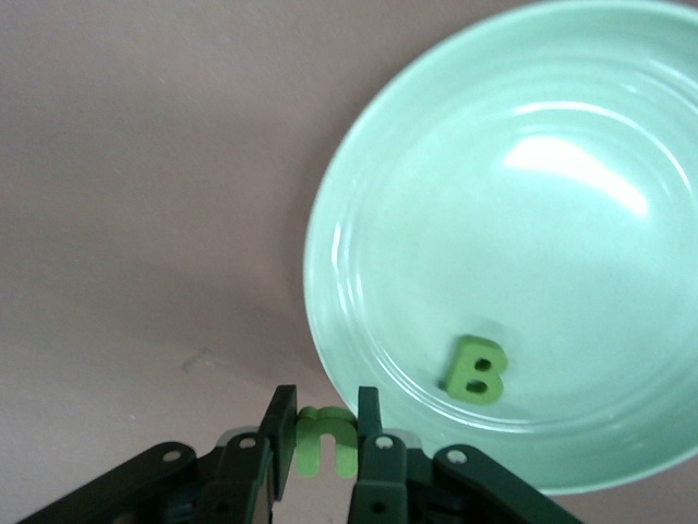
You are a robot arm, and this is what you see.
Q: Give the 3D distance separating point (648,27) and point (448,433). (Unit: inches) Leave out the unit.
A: 7.0
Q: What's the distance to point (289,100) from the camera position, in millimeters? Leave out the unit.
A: 176
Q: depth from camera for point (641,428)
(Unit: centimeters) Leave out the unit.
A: 19.2
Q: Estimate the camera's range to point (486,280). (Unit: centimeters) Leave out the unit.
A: 18.7
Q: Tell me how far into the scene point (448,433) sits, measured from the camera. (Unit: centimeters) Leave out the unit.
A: 20.0
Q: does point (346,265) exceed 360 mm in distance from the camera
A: nope
